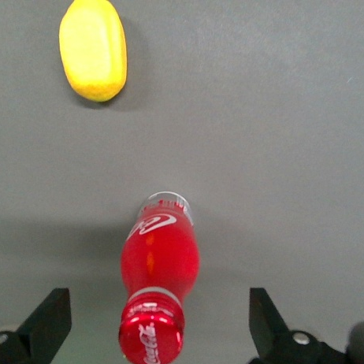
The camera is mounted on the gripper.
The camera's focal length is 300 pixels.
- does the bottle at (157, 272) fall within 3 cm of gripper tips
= Yes.
